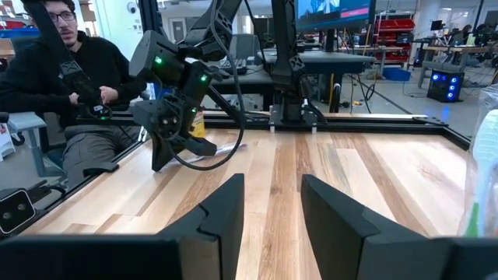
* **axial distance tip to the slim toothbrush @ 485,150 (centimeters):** 4
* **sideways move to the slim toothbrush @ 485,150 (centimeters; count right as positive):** 13
